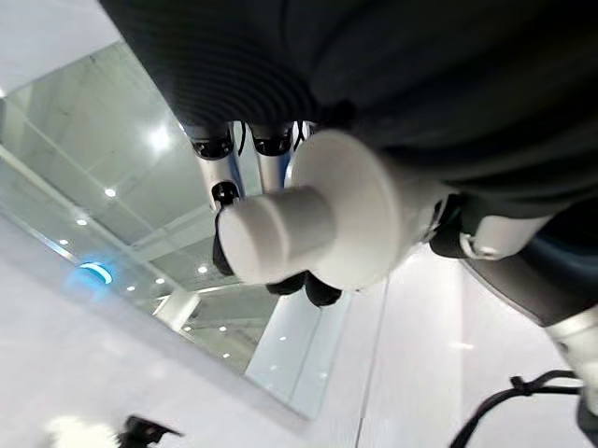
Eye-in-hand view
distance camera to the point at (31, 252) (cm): 36.7
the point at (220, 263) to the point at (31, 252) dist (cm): 38.0
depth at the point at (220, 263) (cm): 14.0
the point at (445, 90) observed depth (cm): 4.6
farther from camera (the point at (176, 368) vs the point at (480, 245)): point at (176, 368)
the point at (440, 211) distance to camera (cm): 9.6
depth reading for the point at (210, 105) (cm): 7.2
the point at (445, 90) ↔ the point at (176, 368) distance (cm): 53.3
